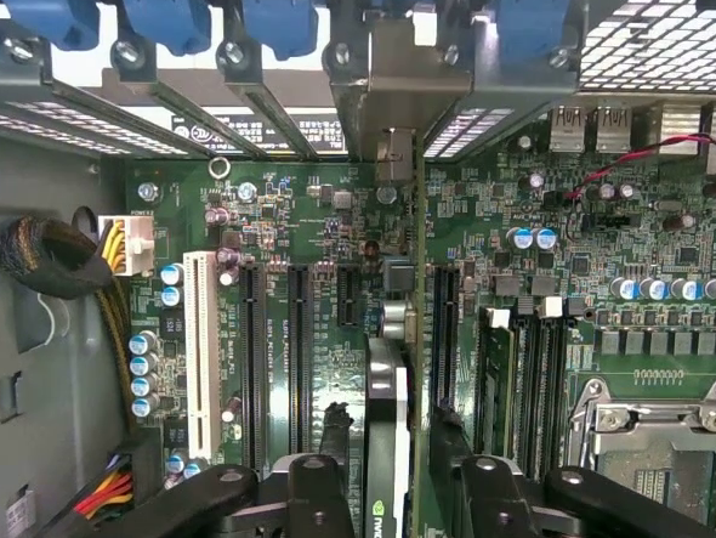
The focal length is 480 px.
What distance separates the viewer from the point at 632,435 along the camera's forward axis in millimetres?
203

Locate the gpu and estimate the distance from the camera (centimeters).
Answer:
[387,465], 13.6 centimeters

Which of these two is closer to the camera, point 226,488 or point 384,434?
point 226,488

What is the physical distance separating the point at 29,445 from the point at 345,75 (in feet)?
0.518

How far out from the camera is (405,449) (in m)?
0.135

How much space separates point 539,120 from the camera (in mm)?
179

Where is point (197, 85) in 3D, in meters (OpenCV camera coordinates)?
(-0.034, -0.039, 0.102)

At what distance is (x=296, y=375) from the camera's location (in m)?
0.208

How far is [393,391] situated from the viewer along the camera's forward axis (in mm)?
136

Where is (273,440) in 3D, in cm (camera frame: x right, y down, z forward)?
(-3.7, 7.5, 21.0)

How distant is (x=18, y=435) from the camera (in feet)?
0.503

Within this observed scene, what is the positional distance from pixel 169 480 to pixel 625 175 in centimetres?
23.3

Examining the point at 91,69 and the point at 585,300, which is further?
the point at 585,300

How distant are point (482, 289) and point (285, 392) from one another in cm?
9.6

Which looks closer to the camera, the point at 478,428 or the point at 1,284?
the point at 1,284

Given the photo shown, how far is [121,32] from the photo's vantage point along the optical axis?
0.295ft

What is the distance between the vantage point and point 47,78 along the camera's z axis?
0.094 m

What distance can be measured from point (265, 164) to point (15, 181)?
0.087 meters
